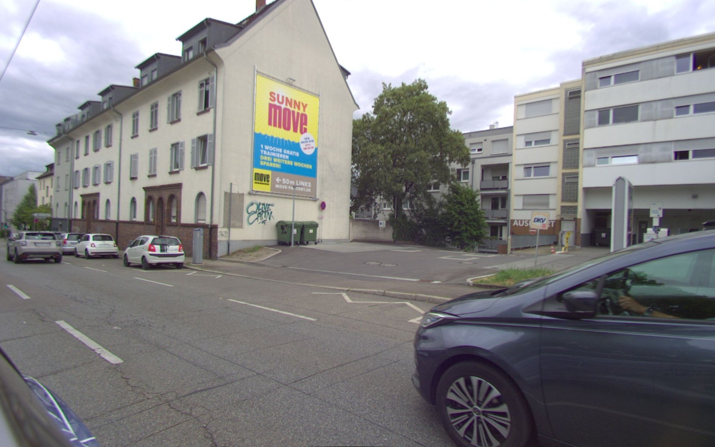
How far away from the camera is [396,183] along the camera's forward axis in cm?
3165

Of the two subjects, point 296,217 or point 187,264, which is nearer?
point 187,264

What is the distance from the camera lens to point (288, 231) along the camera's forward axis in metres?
21.6

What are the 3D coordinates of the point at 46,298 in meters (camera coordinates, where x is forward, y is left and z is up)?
(8.44, 6.93, -1.69)

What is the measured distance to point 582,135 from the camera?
2647 cm

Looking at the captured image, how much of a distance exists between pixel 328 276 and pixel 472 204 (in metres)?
21.1

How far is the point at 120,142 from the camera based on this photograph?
3024 cm

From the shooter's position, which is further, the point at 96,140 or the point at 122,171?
the point at 96,140

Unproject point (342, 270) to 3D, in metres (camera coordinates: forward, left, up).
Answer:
(14.77, 0.37, -1.86)

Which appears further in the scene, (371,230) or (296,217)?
(371,230)

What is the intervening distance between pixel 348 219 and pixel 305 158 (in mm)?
5695

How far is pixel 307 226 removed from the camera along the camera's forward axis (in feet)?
74.2

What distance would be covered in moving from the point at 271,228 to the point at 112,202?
58.5 feet

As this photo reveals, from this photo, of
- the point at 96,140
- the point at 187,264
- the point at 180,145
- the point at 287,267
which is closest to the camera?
the point at 287,267

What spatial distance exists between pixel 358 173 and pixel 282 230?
1326 centimetres

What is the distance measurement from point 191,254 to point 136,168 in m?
10.8

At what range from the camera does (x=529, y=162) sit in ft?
108

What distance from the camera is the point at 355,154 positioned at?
29.1 metres

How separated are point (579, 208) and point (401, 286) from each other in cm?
2514

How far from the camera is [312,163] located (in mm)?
24162

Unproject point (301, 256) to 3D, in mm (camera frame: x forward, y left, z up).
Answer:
(18711, 2567, -1692)

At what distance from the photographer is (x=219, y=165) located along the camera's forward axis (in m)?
19.6

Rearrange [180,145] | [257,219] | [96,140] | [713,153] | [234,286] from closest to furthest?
[234,286], [257,219], [180,145], [713,153], [96,140]
